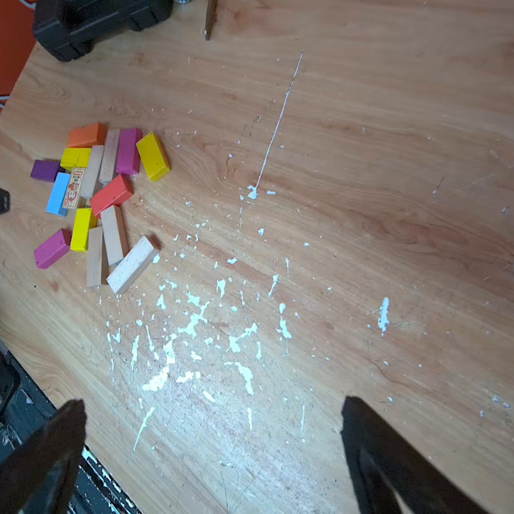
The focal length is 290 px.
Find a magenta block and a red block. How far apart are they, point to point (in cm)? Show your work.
Magenta block: at (53, 249), depth ≈ 42.3 cm
Red block: at (116, 191), depth ≈ 39.8 cm
Offset across the image ≈ 12.5 cm
Depth offset = 42.3 − 39.8 = 2.5 cm
Distance = √(offset across the image² + depth offset²) = √(12.5² + 2.5²) = 12.7 cm
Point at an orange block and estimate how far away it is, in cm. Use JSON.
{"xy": [87, 136], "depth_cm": 44.4}
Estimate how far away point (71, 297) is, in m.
0.409
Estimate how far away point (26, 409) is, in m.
0.398
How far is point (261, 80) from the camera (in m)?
0.361
